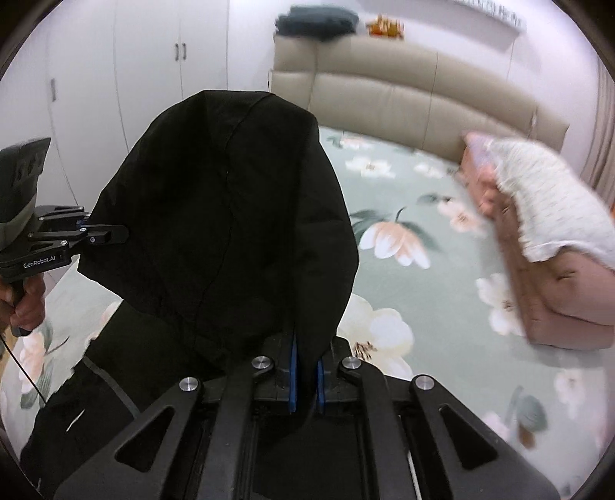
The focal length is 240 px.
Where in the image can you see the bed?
[64,351]

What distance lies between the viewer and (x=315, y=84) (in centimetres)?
108.8

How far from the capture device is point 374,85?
981 mm

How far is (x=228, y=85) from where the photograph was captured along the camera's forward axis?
1.462m

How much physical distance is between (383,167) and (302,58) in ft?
2.819

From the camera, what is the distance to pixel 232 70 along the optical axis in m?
1.361

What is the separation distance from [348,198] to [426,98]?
0.865m

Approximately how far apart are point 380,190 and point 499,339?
56.9 cm

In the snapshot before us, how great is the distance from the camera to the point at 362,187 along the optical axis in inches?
28.97

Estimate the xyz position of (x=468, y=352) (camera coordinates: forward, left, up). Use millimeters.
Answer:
(336, -302, -179)

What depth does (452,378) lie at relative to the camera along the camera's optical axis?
0.304 meters

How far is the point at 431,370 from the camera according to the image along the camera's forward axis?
31.9 cm

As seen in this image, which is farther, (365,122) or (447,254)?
(365,122)

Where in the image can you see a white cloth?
[538,230]

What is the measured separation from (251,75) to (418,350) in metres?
1.924

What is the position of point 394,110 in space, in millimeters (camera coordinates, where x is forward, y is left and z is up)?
(1016, -467, 771)

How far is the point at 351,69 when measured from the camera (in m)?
0.974

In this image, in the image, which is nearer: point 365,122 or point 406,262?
point 406,262

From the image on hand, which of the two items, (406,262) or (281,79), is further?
(281,79)
